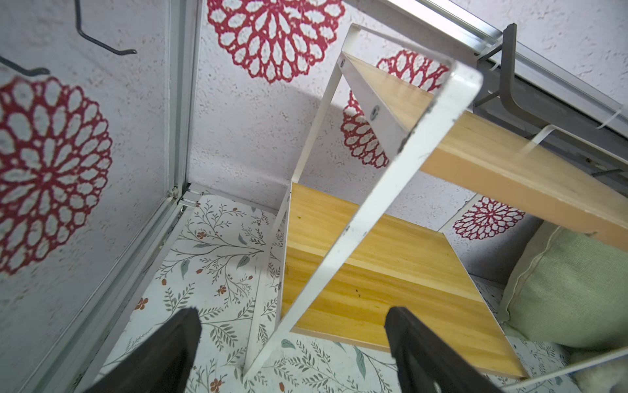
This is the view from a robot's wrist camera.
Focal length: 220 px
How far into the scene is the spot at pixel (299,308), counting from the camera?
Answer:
around 171 mm
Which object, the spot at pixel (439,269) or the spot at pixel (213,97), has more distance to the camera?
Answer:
the spot at pixel (213,97)
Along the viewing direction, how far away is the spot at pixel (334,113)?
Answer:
around 432 mm
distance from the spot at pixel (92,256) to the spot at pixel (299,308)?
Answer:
around 322 mm
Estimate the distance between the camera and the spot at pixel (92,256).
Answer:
around 310 mm
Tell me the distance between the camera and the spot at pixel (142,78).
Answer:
around 288 mm
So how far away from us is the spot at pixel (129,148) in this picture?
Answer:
around 310 mm
